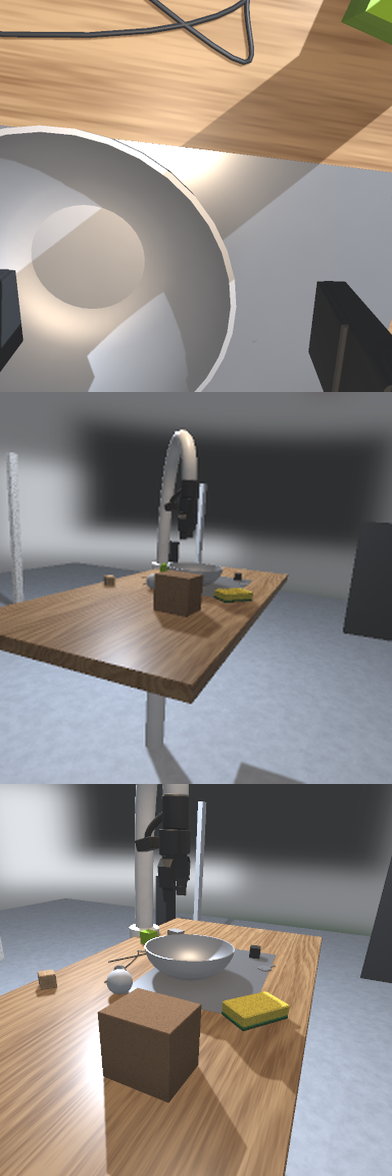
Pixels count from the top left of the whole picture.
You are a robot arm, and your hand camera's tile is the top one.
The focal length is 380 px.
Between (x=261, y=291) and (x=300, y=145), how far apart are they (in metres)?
0.105

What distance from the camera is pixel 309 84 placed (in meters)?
0.231

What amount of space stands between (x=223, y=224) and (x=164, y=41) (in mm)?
120

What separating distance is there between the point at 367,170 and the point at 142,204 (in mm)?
145

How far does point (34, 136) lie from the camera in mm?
196

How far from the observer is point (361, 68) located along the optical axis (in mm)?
228

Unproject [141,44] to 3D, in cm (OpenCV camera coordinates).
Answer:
(-3.2, -8.9, 22.6)

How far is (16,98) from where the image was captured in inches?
9.26

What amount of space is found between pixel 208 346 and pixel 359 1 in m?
0.210

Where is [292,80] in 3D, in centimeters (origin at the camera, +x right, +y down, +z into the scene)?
(5.8, -7.0, 23.1)

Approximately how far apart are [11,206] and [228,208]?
138mm

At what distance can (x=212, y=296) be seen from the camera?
9.09 inches

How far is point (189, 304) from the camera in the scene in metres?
0.248

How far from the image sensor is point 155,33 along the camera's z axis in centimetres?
22.4

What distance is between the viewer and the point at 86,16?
0.222 m

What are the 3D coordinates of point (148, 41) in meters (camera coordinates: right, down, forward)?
(-0.028, -0.091, 0.225)

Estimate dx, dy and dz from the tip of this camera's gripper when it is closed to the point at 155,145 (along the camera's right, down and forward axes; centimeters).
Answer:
(-1.7, -6.4, 13.4)

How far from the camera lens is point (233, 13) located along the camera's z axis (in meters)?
0.221

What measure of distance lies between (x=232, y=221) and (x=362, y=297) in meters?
0.109
